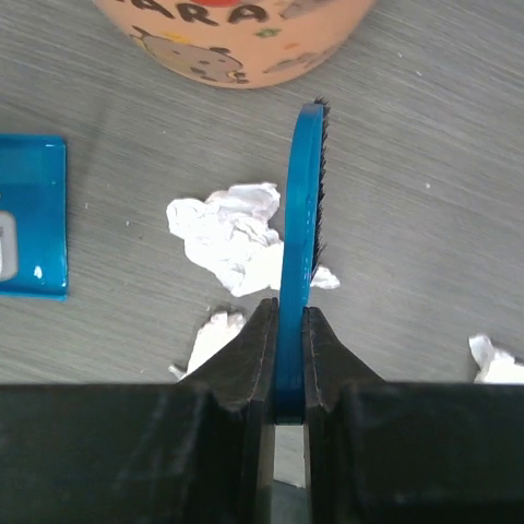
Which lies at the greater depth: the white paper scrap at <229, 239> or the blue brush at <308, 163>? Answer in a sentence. From the camera's viewpoint, the farther of the white paper scrap at <229, 239> and the blue brush at <308, 163> is the white paper scrap.
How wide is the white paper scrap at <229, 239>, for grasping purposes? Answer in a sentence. A grasp on the white paper scrap at <229, 239> requires a jaw opening of about 76 mm.
